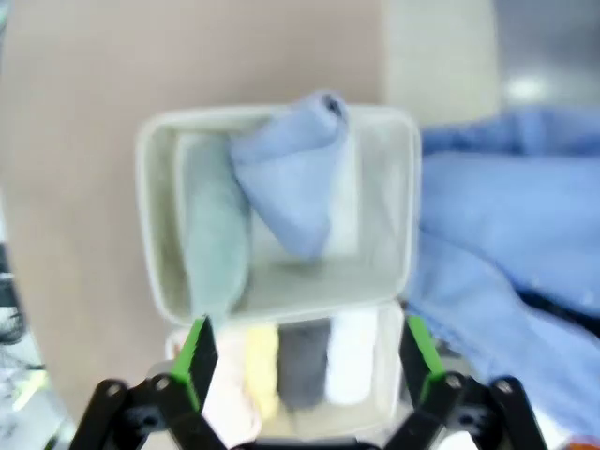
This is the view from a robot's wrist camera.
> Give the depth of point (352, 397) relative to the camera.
About 48.9 centimeters.
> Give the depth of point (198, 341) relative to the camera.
About 11.8 centimeters.
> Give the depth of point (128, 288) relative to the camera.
About 45.2 centimeters.
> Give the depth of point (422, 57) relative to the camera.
About 132.7 centimeters.
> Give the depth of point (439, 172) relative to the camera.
About 49.2 centimeters.
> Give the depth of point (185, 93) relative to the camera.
About 40.6 centimeters.
